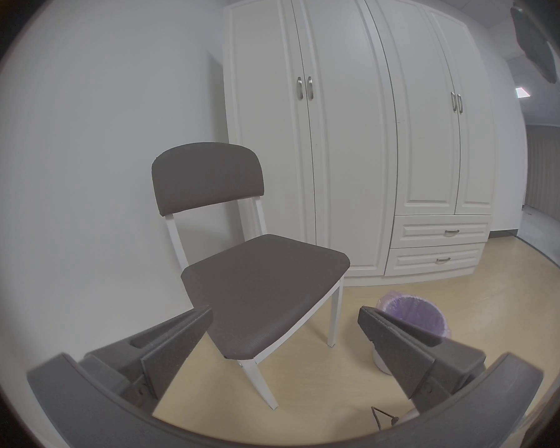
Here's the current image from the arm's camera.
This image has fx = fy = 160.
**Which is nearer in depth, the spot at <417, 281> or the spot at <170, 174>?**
Should be the spot at <170, 174>.

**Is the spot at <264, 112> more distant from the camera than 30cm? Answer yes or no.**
yes

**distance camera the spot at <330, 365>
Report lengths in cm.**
46.9cm, roughly.

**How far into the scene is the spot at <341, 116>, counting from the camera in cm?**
The depth is 60.6cm.

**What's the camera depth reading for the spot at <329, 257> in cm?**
About 43.3cm.

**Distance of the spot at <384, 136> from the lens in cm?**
It's roughly 59.3cm from the lens.

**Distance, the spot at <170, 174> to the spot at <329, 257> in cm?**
Around 50.9cm, point to point.

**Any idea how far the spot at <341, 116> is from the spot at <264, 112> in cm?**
About 34.6cm apart.

